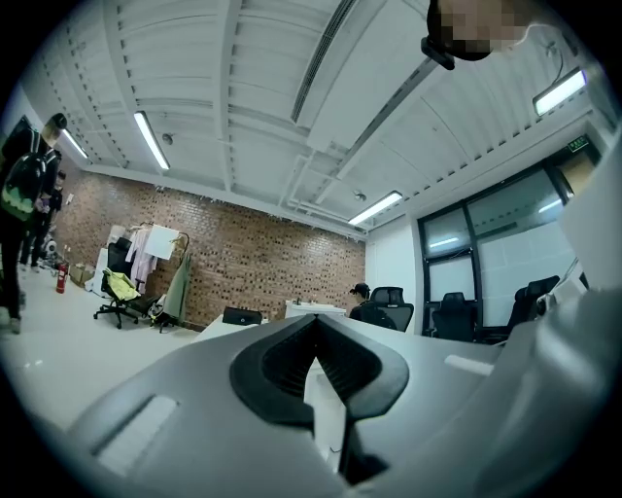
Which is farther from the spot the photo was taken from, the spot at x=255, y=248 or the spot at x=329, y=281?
the spot at x=329, y=281
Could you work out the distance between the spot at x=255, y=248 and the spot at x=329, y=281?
1.65 m
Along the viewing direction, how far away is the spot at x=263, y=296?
2.46 m
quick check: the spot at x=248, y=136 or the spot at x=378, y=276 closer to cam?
the spot at x=248, y=136
